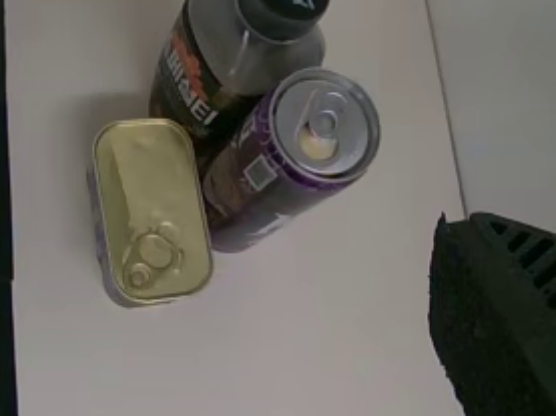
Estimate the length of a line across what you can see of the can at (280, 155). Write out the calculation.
Actual size ≈ 5.2 cm
Edge pixels: (253, 110), (312, 206)
Size in the image = √((312 - 253)² + (206 - 110)²) = 113 px
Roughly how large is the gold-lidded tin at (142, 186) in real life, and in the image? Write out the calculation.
Actual size ≈ 9.9 cm
Edge pixels: (132, 122), (162, 300)
Size in the image = √((162 - 132)² + (300 - 122)²) = 181 px
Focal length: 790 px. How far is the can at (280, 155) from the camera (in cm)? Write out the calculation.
Depth = focal length × actual size / size in the image = 790 × 5.2 / 113 = 36.4 cm
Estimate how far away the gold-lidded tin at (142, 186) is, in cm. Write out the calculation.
Depth = focal length × actual size / size in the image = 790 × 9.9 / 181 = 43.2 cm
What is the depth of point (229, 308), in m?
0.475
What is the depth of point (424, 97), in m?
0.562
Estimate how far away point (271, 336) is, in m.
0.478
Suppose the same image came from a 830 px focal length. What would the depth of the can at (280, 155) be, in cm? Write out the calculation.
Depth = focal length × actual size / size in the image = 830 × 5.2 / 113 = 38.2 cm
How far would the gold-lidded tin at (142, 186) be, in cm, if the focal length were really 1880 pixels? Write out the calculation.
Depth = focal length × actual size / size in the image = 1880 × 9.9 / 181 = 102.8 cm
